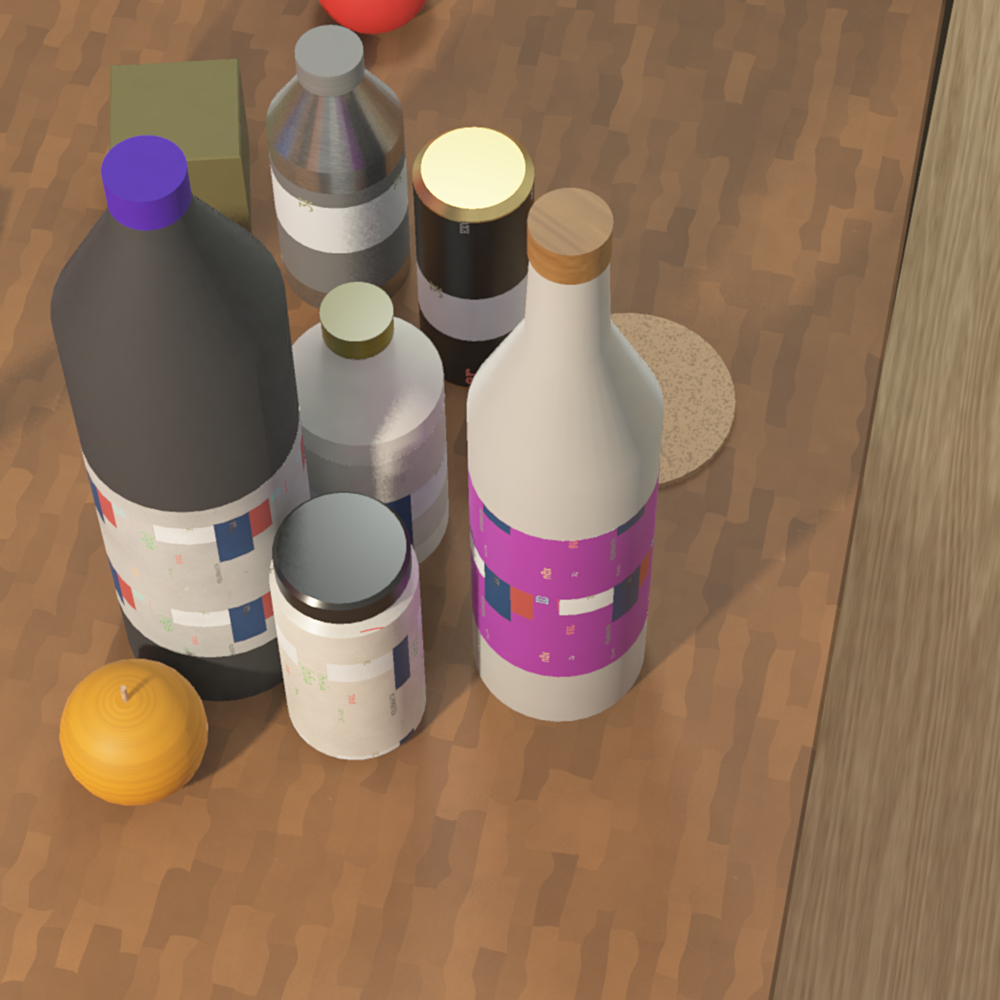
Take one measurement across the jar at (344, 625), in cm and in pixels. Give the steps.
Actual size ~ 5.8 cm
Edge pixels: (278, 636), (420, 614)
Size in the image = sqrt((420 - 278)**2 + (636 - 614)**2) = 144 px
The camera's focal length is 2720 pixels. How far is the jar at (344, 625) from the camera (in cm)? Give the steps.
Depth = focal length * actual size / size in the image = 2720 * 5.8 / 144 = 109.6 cm
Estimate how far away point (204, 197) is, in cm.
130.0
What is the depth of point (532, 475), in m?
1.027
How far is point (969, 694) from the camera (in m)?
2.226
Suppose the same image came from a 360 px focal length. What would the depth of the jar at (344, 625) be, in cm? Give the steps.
Depth = focal length * actual size / size in the image = 360 * 5.8 / 144 = 14.5 cm
